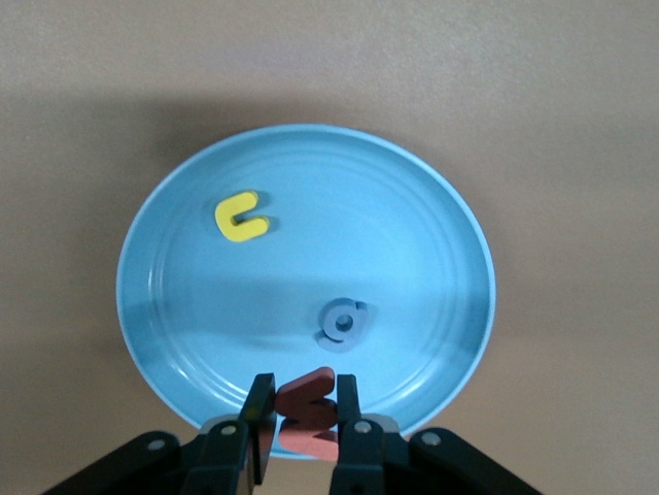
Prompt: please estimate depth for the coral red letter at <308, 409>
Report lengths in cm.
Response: 15.0 centimetres

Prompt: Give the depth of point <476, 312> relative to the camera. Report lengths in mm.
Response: 217 millimetres

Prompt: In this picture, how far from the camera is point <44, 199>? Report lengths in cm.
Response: 20.8 centimetres

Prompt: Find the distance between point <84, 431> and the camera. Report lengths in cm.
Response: 26.4 centimetres

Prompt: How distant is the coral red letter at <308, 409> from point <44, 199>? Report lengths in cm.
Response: 17.7 centimetres

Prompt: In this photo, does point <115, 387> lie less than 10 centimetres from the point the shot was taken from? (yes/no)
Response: no

